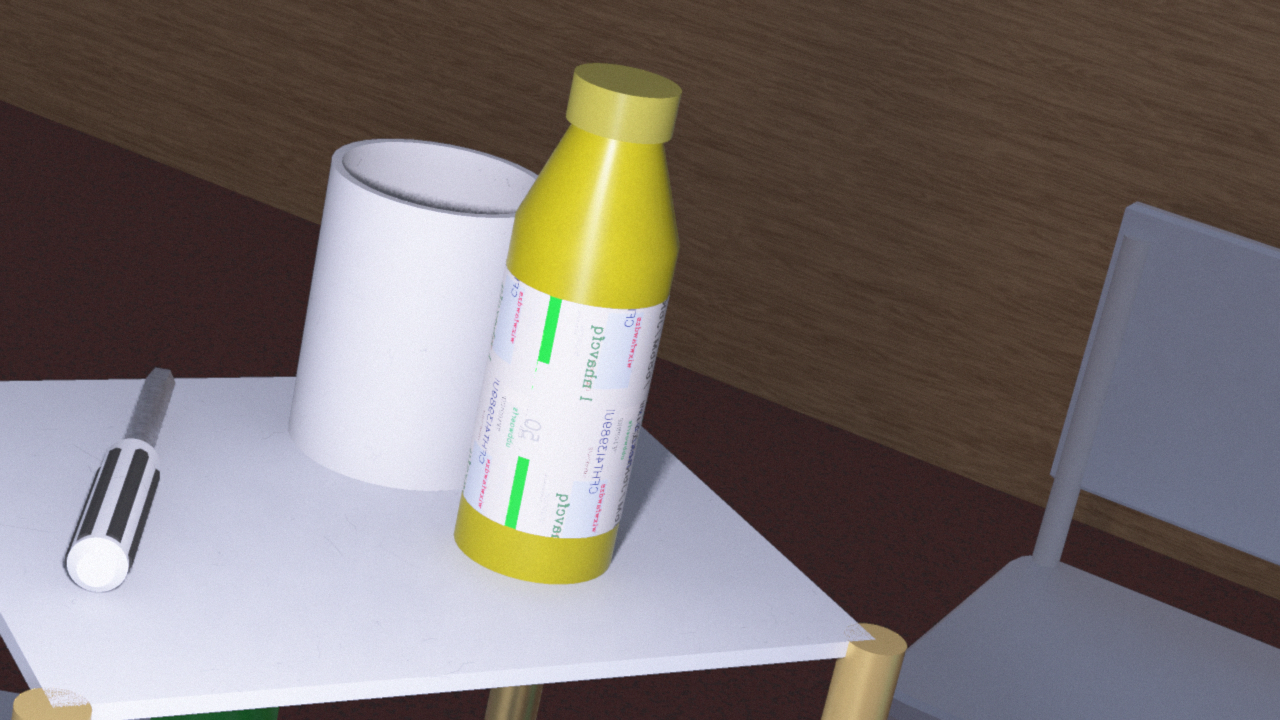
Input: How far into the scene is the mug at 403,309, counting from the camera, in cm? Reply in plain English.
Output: Roughly 73 centimeters.
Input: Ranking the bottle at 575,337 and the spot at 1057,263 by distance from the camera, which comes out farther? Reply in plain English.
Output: I think the spot at 1057,263.
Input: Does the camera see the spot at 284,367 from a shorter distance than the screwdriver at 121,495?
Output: no
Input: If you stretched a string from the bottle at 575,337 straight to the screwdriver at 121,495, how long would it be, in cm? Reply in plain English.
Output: ~13 centimeters
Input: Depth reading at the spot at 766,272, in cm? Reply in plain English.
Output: It's 409 centimeters away.
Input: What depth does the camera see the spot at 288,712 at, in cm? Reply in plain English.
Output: I'd estimate 291 centimeters.
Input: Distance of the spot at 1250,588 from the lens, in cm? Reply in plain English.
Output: Its depth is about 381 centimeters.
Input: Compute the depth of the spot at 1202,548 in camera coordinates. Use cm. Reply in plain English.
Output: Roughly 383 centimeters.
